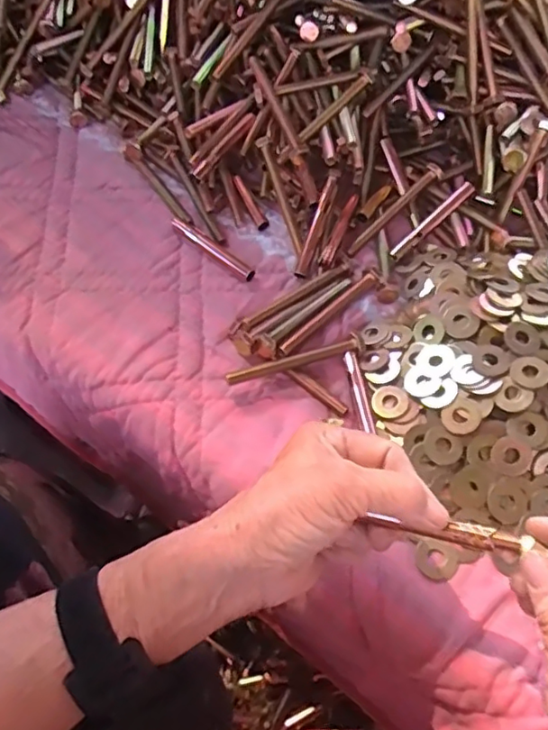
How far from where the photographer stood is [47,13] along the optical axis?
562 millimetres

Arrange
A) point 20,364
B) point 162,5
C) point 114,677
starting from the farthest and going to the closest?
point 162,5 → point 20,364 → point 114,677

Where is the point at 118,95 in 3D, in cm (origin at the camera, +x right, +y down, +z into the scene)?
(-14.8, -25.7, 55.7)

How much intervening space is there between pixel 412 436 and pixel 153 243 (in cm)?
25.8

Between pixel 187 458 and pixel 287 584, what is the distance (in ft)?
0.43

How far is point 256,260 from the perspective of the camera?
0.48 m

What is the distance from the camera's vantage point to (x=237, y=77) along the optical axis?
530 millimetres

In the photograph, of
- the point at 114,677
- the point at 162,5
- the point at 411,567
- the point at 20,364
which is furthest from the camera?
the point at 162,5

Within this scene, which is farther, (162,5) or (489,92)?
(162,5)

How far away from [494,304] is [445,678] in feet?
0.79

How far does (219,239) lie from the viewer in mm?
489

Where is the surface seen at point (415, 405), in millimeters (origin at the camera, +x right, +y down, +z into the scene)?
(96, 27, 397)

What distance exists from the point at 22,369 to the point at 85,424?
2.49 inches

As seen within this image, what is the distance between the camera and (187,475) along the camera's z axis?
38.7 cm

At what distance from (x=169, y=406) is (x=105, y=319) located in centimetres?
9.2

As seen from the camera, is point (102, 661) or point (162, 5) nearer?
point (102, 661)

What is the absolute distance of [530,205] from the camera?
1.520 ft

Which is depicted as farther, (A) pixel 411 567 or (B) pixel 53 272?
(B) pixel 53 272

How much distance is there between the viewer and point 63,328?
42.9 centimetres

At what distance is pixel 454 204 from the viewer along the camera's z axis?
18.78 inches

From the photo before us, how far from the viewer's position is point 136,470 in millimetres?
456

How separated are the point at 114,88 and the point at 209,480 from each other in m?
0.40

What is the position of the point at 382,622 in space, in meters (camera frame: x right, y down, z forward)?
(0.063, 0.150, 0.341)
